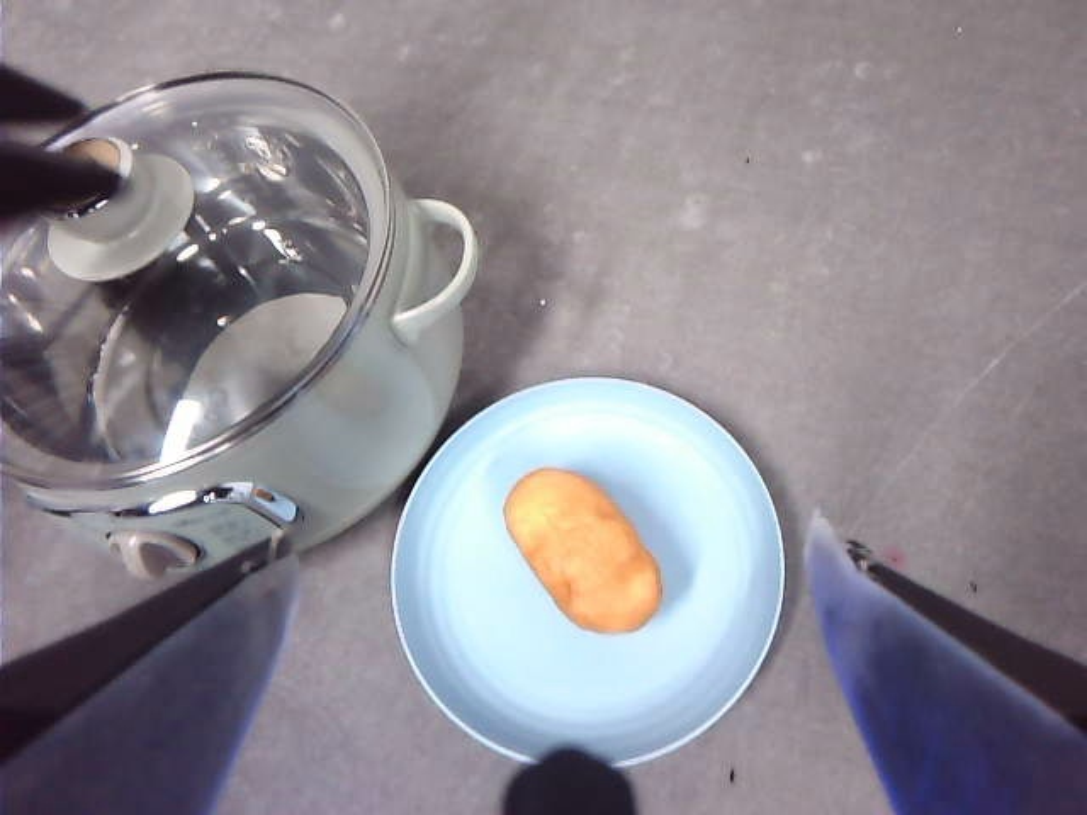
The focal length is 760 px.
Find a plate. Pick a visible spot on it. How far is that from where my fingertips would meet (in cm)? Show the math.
Where the fingertips would meet: at (556, 552), depth ≈ 13.4 cm
Plate: at (534, 683), depth ≈ 38.4 cm
Ahead = object depth - fingertip depth = 38.4 - 13.4 = 25.0 cm
Right of the fingertips ≈ -1.1 cm
Down from the fingertips ≈ 11.4 cm
Straight-line distance = √(ahead² + right² + down²) = √(25.0² + (-1.1)² + 11.4²) = 27.5 cm
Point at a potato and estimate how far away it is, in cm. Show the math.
Location: (586, 552)
Opposite edges: (533, 473), (636, 628)
Apparent size = √((636 - 533)² + (628 - 473)²) = 186 px
True size ≈ 8.8 cm
Depth = focal length · true size / apparent size = 760 · 8.8 / 186 = 36.0 cm
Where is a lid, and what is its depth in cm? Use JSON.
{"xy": [172, 309], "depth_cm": 47.2}
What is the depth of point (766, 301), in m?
0.464
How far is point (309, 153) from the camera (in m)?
0.420
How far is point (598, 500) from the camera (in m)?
0.370
